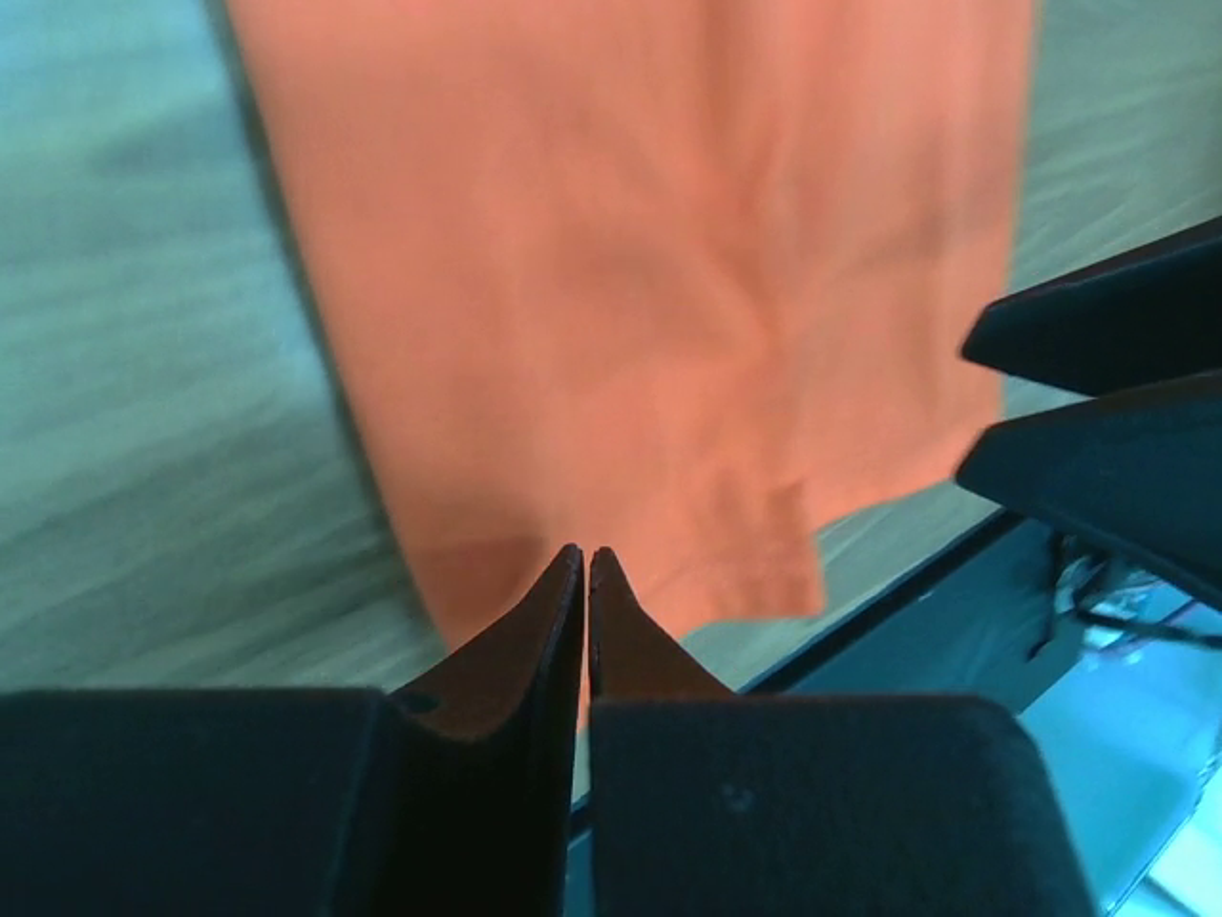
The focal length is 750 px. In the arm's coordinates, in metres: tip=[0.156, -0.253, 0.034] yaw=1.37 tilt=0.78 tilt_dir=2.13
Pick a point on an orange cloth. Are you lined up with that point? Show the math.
Orange cloth: at (650, 287)
Where the gripper would land, going straight down: (529, 523)
Error right in the image ≈ 0.035 m
Error up in the image ≈ 0.048 m
Image right, in the arm's axes = (cos(yaw), sin(yaw)) = (cos(1.37), sin(1.37)) = (0.199, 0.980)
Image up, in the arm's axes = (-sin(yaw), cos(yaw)) = (-0.980, 0.199)
Move = error right × image right + error up × image up = 0.035 × (0.199, 0.980) + 0.048 × (-0.980, 0.199) = (-0.040, 0.044) m
Target = tip + move = (0.156, -0.253) + (-0.040, 0.044) = (0.116, -0.209) m
Length of the move = √((-0.040)² + 0.044²) = 0.059 m
Lined up (within 0.02 m)? 0.059 ≥ 0.02, so no
